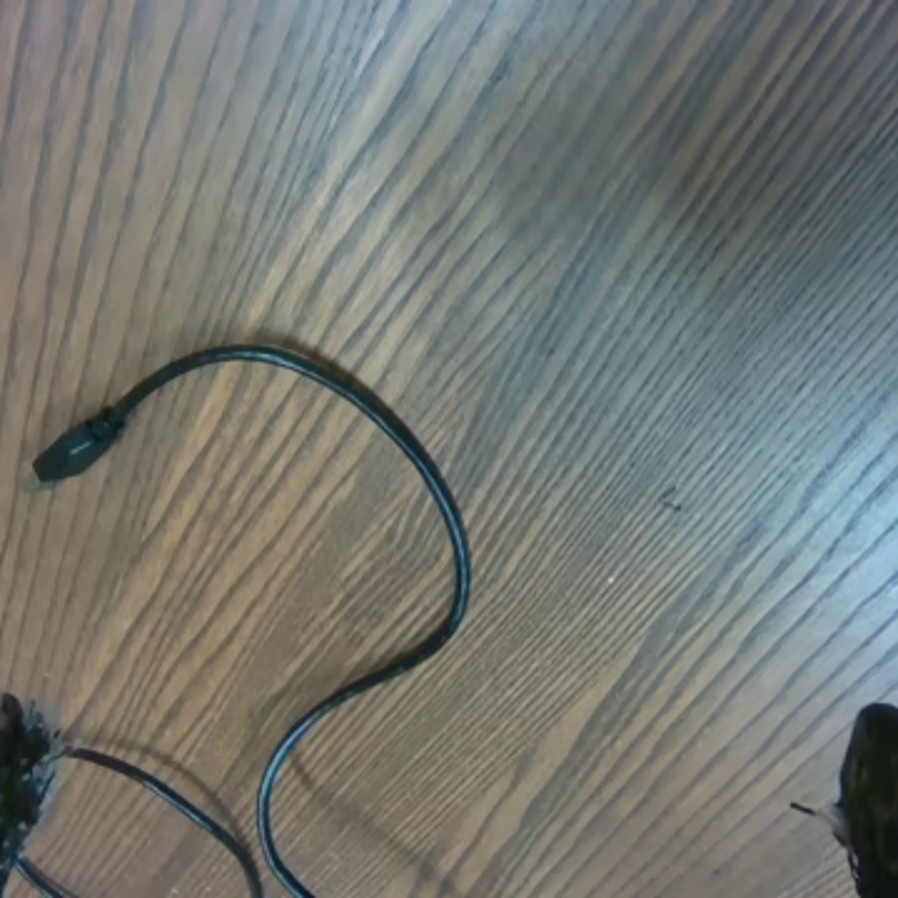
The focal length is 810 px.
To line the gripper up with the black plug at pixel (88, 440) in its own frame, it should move 127 mm left and 42 mm down.
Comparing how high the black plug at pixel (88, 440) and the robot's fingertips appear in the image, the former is higher.
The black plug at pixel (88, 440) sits 224 mm from the gripper's fingertips.
